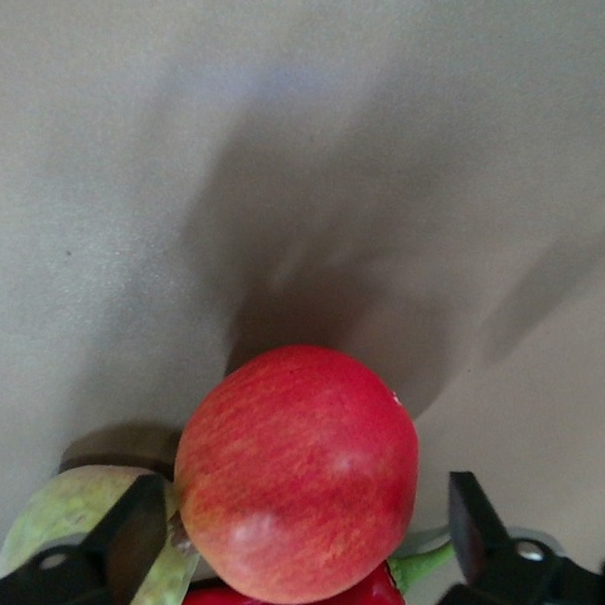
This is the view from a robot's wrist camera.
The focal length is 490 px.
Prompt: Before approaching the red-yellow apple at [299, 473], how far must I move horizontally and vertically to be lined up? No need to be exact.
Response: 1 millimeter to the left and 17 millimeters up

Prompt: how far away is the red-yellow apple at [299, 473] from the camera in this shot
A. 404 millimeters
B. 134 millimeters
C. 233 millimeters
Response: B

